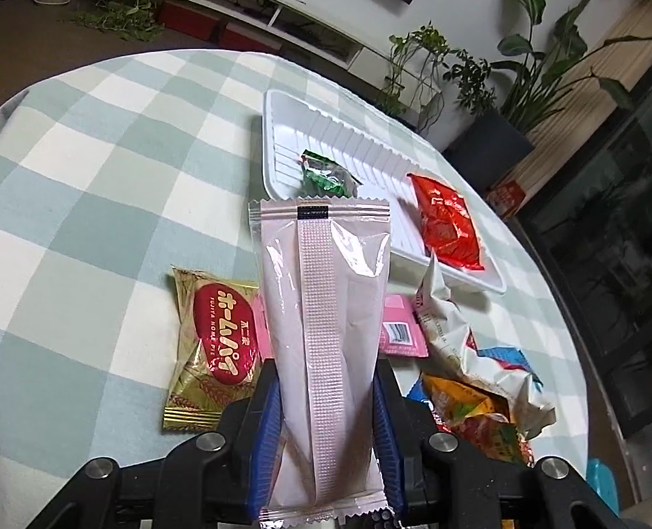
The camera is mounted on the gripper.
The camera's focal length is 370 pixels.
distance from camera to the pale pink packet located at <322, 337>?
4.2 in.
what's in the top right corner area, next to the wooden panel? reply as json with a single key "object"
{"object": "potted plant"}
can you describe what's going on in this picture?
a black gripper with blue pads is holding up a sealed wrapper over a round table with a checkered cloth. several colorful snack packets are scattered around, and a couple of them sit in a white tray. there are leafy plants and some furniture in the background.
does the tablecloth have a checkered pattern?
yes, it's checkered in pale green and white.
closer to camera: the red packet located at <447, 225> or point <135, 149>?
Point <135, 149>.
